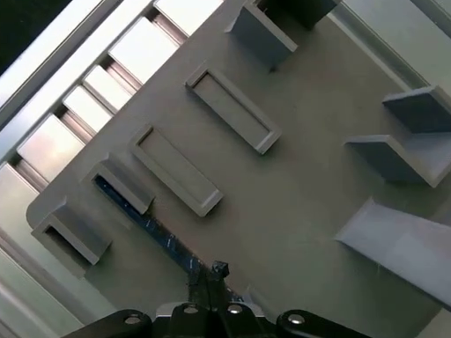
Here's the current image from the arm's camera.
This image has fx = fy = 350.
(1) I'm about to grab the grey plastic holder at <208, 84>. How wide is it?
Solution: The grey plastic holder at <208, 84>: about 1.8 centimetres.
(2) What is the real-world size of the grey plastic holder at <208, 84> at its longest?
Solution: 5.7 centimetres end to end.
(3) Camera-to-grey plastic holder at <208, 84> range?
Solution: The camera is 19.1 centimetres from the grey plastic holder at <208, 84>.
